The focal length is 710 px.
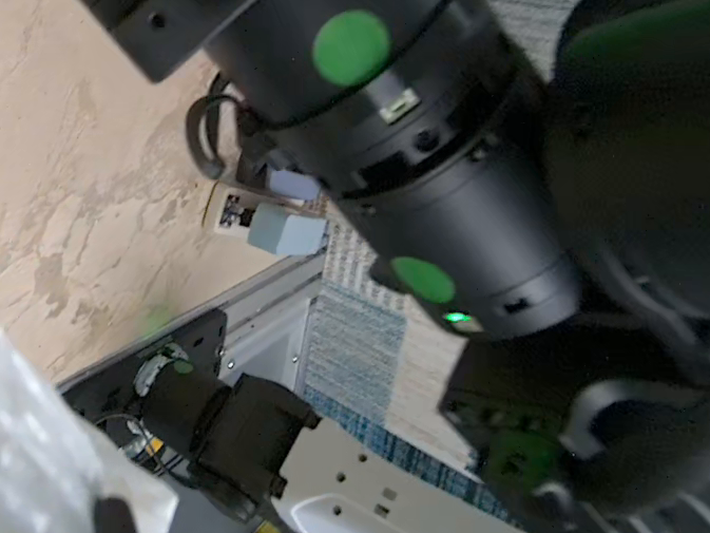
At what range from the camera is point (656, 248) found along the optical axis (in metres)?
0.153

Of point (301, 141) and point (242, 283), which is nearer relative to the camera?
point (301, 141)

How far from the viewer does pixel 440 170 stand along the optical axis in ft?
0.545

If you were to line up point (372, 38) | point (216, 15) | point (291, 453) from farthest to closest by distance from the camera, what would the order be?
point (291, 453) → point (372, 38) → point (216, 15)

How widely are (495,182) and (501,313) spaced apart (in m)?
0.032

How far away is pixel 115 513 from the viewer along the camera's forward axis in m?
0.090

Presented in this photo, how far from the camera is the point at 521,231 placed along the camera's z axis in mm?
178

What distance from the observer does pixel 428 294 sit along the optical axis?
191 mm

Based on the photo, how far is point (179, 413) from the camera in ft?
1.761

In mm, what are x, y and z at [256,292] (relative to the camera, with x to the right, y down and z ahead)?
(-96, 24, 713)

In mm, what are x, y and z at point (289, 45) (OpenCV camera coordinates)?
(-13, -43, 149)

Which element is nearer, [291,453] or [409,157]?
[409,157]

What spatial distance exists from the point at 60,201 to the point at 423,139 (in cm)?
31.2

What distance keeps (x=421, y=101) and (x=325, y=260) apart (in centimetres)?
70.0

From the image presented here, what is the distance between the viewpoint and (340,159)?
166mm

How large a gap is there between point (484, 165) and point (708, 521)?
94 mm

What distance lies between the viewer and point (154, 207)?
0.508 metres

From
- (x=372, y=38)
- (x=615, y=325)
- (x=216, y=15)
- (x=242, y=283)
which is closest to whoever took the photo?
(x=216, y=15)

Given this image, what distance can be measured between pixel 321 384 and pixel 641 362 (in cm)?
76.6

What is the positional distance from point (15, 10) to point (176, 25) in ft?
0.875

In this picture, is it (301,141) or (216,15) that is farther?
(301,141)

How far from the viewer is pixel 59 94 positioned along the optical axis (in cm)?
38.1

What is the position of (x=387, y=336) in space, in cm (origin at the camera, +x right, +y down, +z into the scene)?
(2.6, 6.9, 87.5)
